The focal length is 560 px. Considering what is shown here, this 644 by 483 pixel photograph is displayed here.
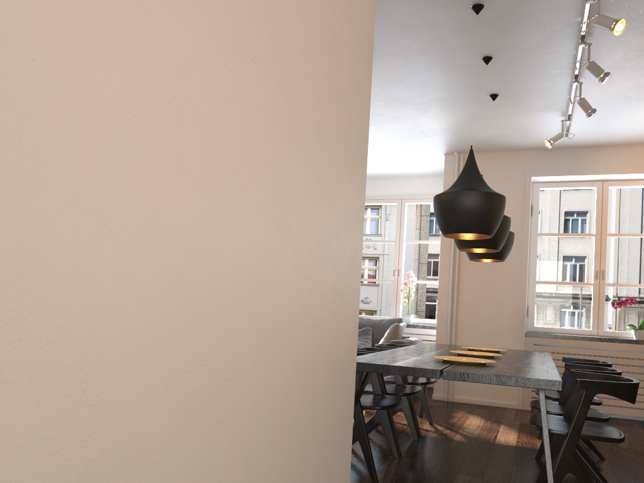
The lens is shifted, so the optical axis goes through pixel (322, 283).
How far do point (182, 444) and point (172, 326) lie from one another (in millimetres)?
145

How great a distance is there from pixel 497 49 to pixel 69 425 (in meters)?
4.02

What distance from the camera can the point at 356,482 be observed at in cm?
307

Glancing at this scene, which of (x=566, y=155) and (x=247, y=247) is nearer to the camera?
(x=247, y=247)

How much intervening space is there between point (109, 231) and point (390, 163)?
6.60 metres

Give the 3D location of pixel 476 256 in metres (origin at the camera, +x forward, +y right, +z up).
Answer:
(4.46, 1.24, 0.21)

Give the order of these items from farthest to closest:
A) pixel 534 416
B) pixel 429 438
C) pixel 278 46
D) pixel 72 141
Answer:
pixel 429 438, pixel 534 416, pixel 278 46, pixel 72 141

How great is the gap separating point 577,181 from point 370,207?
5897 cm

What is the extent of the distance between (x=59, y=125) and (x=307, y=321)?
2.00ft

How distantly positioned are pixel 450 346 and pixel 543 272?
52.7m

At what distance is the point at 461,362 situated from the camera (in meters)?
3.14

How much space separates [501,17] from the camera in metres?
3.42

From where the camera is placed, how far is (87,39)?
503mm

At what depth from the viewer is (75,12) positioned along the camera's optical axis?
1.61ft

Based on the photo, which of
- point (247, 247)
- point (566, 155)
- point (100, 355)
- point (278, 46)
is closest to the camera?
point (100, 355)

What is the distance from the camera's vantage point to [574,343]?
18.8 feet

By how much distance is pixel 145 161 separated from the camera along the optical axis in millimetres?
583

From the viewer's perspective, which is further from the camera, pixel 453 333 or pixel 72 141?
pixel 453 333

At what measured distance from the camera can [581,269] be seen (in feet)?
170

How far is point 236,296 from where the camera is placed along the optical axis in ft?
2.53

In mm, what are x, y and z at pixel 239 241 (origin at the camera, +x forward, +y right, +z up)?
(773, -114, 58)

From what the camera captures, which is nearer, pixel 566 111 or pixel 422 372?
pixel 422 372

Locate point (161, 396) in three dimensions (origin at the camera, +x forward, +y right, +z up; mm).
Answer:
(623, -179, -127)
